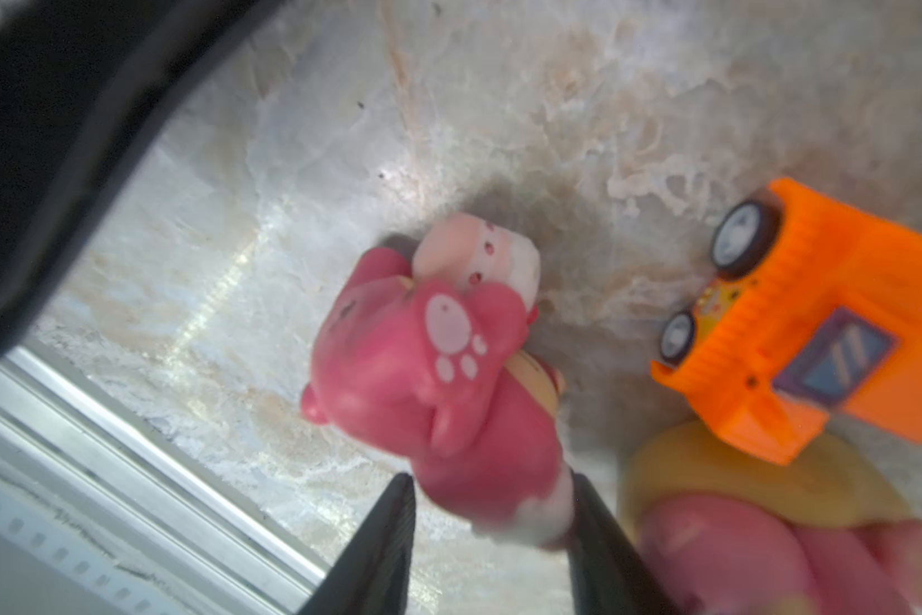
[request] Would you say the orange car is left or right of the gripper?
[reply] Right.
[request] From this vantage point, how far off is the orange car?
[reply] 0.056 m.
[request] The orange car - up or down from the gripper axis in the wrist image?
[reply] Up.
